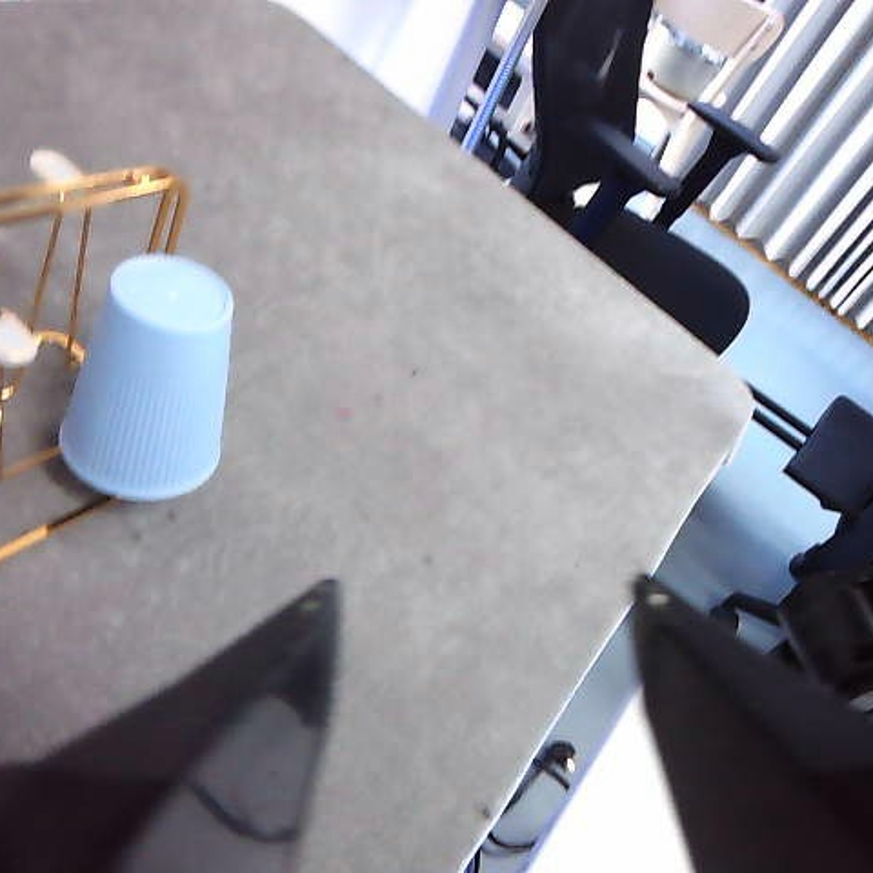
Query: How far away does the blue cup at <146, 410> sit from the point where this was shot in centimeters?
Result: 41.6
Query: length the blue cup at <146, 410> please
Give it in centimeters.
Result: 13.5
